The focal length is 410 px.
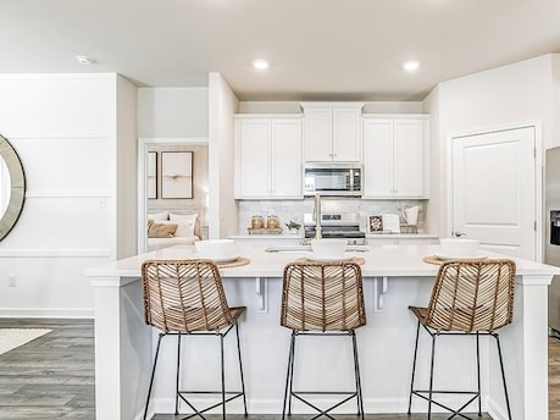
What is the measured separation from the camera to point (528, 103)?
3.74 meters

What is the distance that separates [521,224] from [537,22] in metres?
1.79

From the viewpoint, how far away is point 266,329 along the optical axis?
2.31 m

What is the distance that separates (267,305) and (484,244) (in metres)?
2.79

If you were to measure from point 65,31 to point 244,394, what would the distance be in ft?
10.2

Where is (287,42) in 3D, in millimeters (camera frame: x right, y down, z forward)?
(69, -1421, 3478)

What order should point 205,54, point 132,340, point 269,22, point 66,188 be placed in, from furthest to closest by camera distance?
point 66,188 → point 205,54 → point 269,22 → point 132,340

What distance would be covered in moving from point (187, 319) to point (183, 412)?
0.82m

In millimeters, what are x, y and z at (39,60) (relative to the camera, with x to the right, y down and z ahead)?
(-2312, -1447, 4176)

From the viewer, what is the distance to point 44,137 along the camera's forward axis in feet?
15.3

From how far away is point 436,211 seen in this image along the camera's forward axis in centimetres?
458

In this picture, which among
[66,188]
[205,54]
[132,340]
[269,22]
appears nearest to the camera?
[132,340]

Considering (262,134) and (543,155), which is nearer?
(543,155)

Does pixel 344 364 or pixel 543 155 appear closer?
pixel 344 364

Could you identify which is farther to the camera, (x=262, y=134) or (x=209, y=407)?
(x=262, y=134)

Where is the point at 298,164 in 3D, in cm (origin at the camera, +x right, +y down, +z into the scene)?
(23, -56, 498)

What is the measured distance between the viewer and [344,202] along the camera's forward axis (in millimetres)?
5199

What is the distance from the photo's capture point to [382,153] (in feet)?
16.1

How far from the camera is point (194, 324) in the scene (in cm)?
190

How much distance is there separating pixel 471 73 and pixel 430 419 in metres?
3.49

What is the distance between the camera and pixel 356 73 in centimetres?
421

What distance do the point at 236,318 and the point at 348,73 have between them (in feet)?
10.1

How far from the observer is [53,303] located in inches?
183
